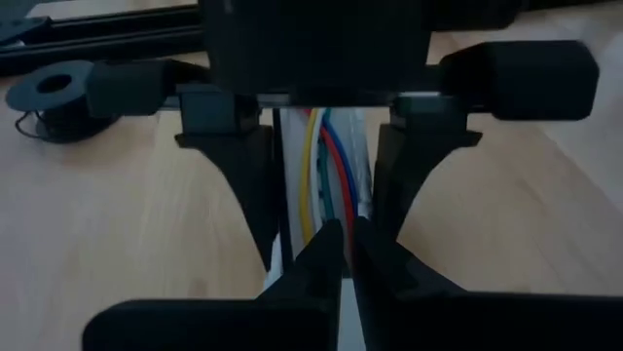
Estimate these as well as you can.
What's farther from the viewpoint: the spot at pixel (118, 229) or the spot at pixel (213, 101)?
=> The spot at pixel (118, 229).
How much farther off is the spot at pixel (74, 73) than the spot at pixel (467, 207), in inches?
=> 1.9 inches.
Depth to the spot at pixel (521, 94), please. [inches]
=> 3.9 inches.
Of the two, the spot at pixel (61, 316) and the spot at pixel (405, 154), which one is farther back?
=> The spot at pixel (61, 316).
